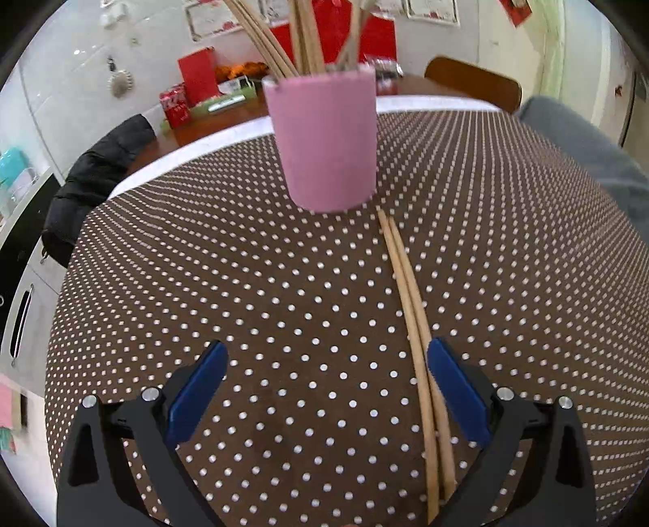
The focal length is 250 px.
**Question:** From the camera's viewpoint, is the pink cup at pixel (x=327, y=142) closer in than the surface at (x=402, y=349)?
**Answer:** no

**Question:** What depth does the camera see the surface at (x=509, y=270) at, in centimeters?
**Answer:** 15.6 centimeters

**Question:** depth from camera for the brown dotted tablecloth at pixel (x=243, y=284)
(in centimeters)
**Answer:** 17.5 centimeters

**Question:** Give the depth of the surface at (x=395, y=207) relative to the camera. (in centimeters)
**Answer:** 20.5 centimeters

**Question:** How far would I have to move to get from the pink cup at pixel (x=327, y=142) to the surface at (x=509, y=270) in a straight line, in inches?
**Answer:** 6.7 inches

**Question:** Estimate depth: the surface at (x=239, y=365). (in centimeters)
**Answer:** 14.1 centimeters

